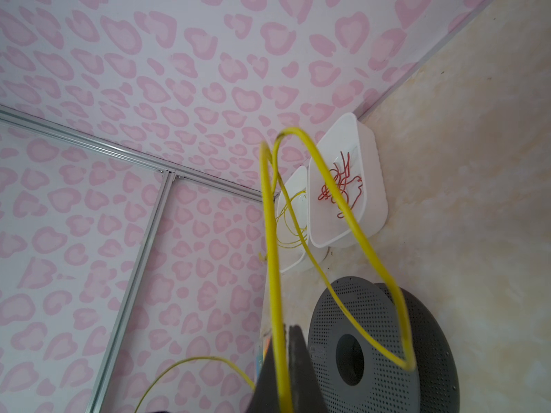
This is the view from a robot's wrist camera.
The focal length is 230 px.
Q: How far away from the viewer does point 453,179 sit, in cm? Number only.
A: 29.7
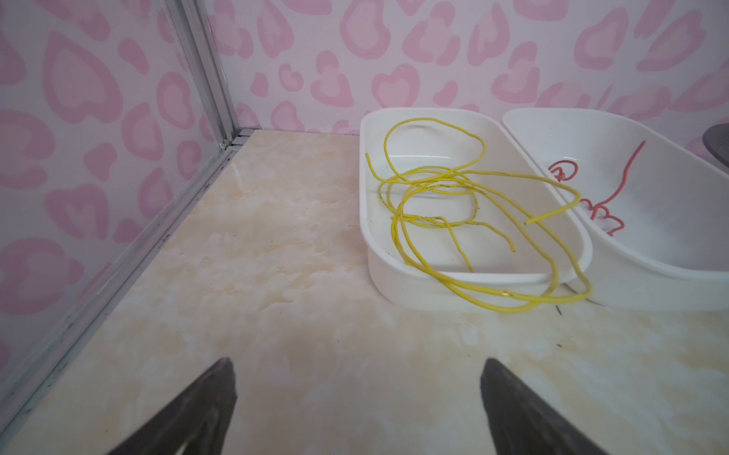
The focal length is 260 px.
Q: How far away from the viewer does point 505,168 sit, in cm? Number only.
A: 27.8
